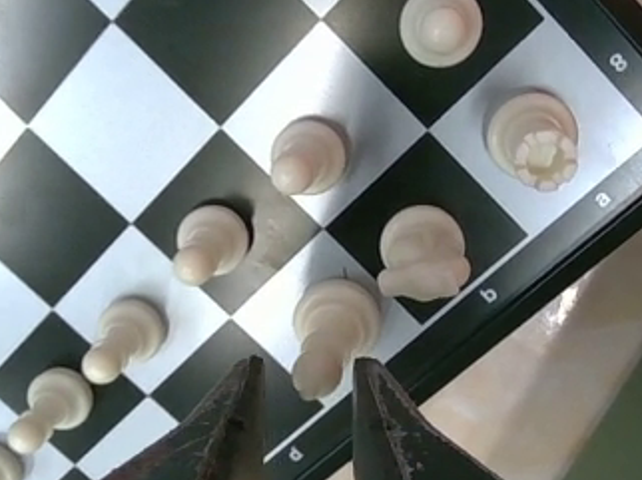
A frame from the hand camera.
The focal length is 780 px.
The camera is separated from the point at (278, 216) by 6.9 inches.
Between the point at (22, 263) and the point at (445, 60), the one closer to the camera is the point at (445, 60).
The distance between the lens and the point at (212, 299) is 7.2 inches.
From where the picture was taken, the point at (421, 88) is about 6.4 inches away.
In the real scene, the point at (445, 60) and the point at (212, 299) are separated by 3.0 inches, point to point.
